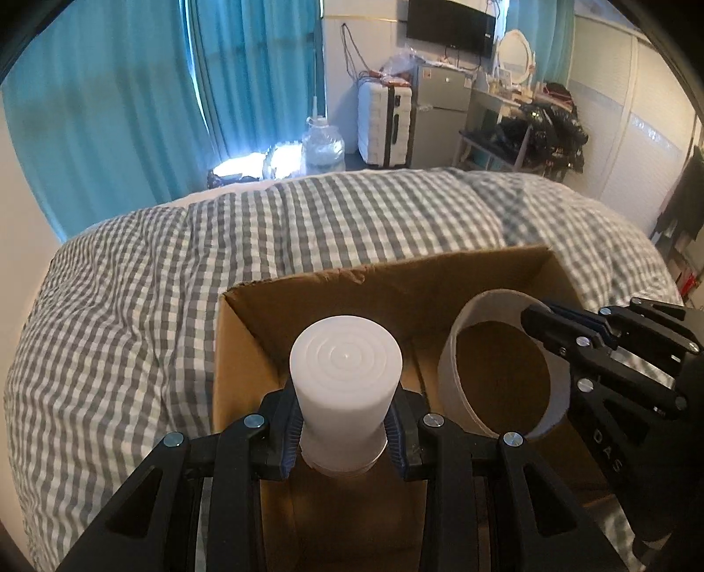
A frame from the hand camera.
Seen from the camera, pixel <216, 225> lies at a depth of 0.312 meters.
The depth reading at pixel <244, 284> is 0.133 meters.
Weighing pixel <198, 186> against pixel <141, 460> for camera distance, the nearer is pixel <141, 460>.
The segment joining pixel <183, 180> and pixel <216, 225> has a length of 1.344 meters.
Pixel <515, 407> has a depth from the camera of 0.176 meters.
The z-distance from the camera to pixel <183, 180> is 1.255 meters.
